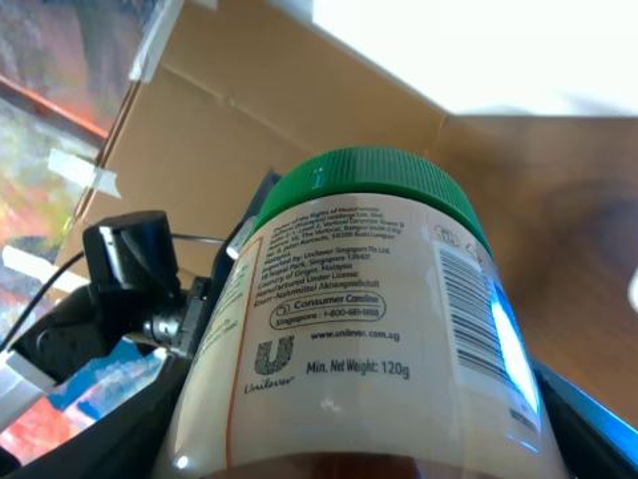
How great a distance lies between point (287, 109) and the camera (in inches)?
36.88

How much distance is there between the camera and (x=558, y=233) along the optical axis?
0.406 meters

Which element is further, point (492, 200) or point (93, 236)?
point (492, 200)

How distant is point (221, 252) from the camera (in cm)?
39.1

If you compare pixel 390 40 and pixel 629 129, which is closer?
pixel 629 129

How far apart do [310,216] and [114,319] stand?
1.234ft

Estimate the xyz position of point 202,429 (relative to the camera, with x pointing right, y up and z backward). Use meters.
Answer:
(-0.016, -0.027, -0.062)

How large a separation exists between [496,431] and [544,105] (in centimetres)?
56.7

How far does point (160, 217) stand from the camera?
40.0 cm

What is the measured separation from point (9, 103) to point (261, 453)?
1121 millimetres

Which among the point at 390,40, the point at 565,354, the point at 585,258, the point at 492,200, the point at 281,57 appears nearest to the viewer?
the point at 565,354

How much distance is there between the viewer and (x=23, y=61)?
0.908 metres

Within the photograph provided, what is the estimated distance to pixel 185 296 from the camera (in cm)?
41.0

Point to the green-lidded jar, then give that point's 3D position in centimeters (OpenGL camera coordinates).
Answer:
(368,306), at (0.8, -1.0, -6.7)

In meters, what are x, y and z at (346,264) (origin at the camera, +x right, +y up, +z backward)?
(0.005, -0.004, -0.074)

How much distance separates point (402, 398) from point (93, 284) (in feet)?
1.323

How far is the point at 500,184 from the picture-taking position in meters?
0.560

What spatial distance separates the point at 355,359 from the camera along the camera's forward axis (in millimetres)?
60
